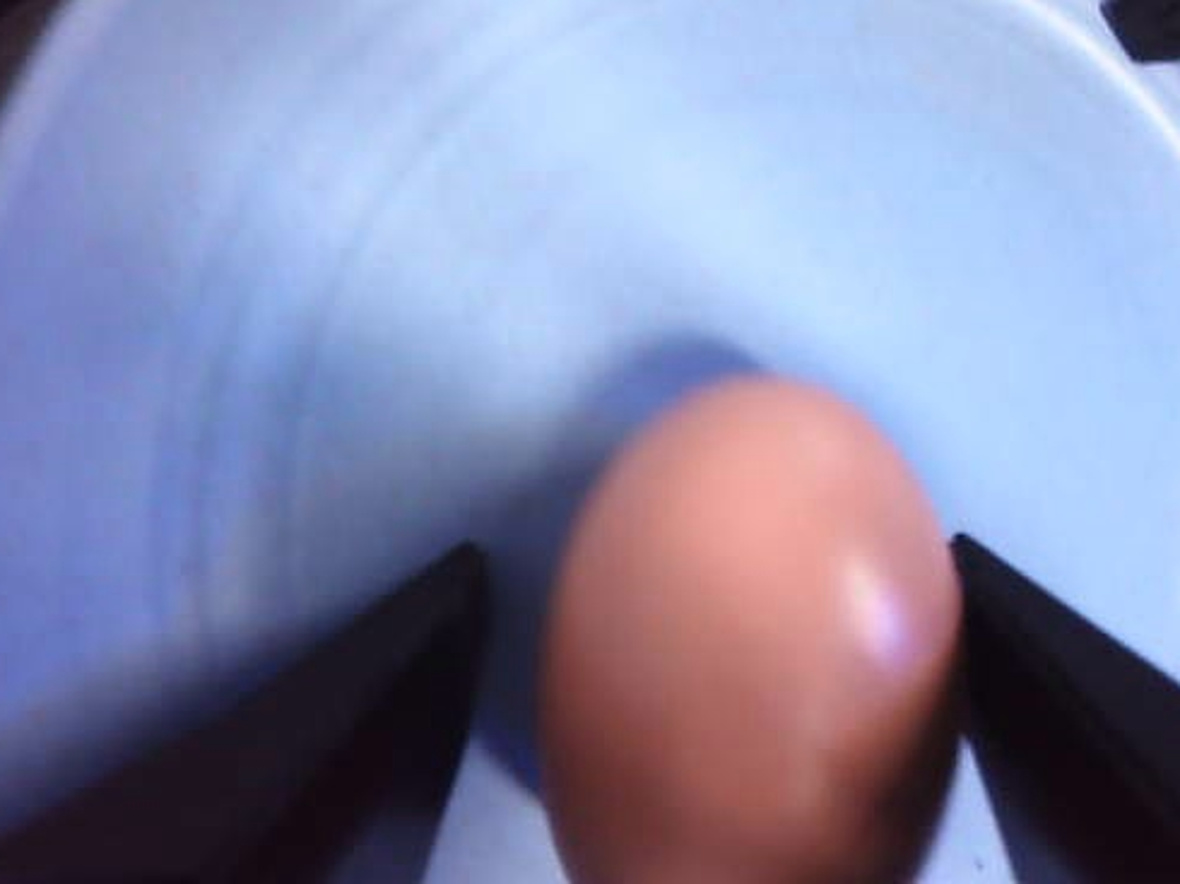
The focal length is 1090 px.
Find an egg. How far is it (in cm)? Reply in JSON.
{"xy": [752, 641], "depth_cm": 9.8}
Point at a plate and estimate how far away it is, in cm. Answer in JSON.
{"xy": [543, 78], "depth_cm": 13.7}
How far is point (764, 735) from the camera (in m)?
0.10
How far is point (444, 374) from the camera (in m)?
0.13
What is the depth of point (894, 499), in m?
0.11
